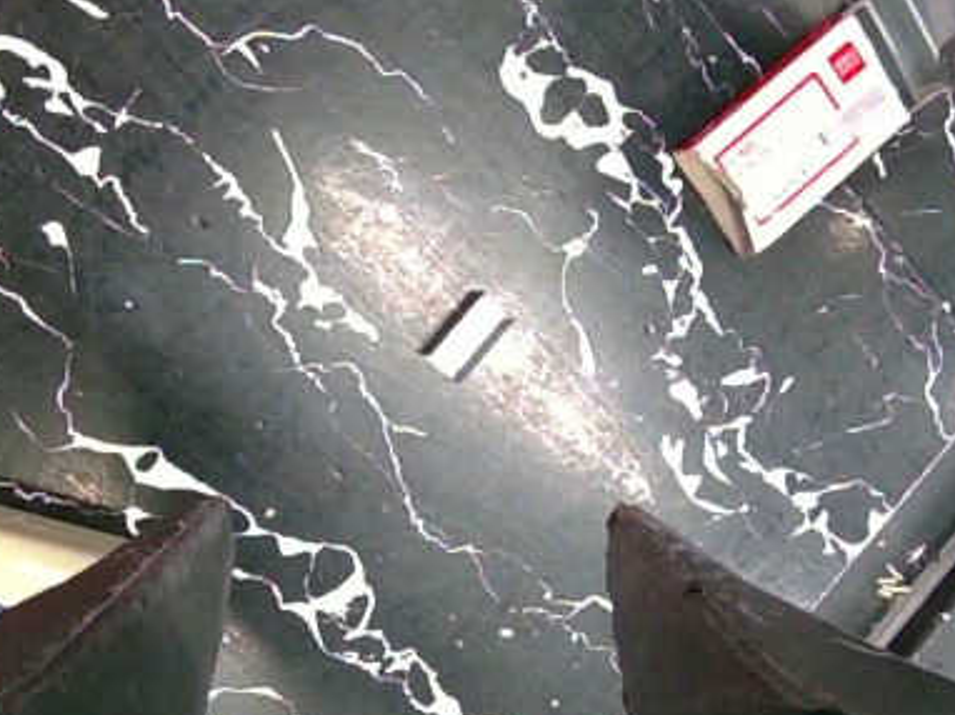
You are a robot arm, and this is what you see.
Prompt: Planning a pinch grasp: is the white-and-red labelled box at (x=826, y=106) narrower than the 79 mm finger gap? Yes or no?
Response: yes

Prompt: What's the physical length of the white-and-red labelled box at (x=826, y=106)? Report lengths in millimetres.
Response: 70

